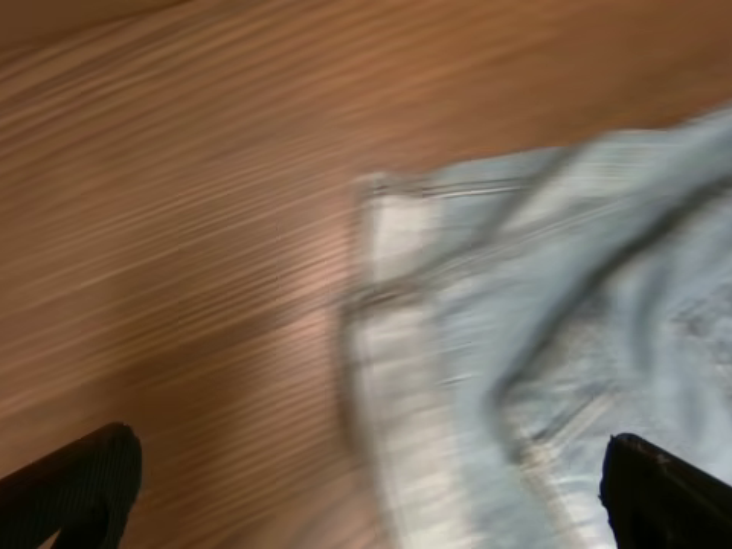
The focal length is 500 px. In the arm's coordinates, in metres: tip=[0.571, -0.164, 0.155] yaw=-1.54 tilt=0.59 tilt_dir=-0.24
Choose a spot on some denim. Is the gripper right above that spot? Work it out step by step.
Denim: at (606, 292)
Spot straight below the gripper: (318, 374)
Offset right in the image ≈ 0.162 m
Offset up in the image ≈ 0.045 m
Image right, in the arm's axes = (cos(yaw), sin(yaw)) = (cos(-1.54), sin(-1.54)) = (0.031, -1.000)
Image up, in the arm's axes = (-sin(yaw), cos(yaw)) = (1.000, 0.031)
Move = offset right × image right + offset up × image up = 0.162 × (0.031, -1.000) + 0.045 × (1.000, 0.031) = (0.050, -0.161) m
Goal = tip + move = (0.571, -0.164) + (0.050, -0.161) = (0.621, -0.325) m
Distance to move = √(0.050² + (-0.161)²) = 0.169 m
Lined up (within 0.02 m)? 0.169 ≥ 0.02, so no
